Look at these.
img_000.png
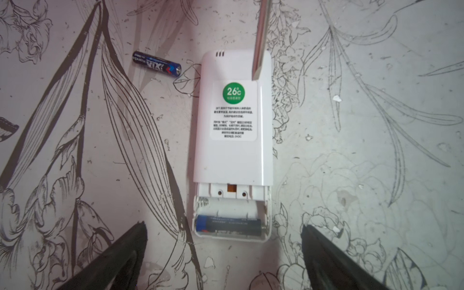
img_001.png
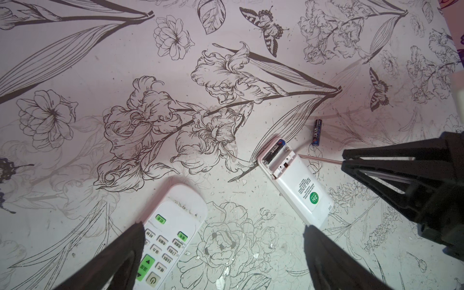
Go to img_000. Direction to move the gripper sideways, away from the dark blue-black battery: right.
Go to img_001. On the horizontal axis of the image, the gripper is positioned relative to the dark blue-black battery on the left.
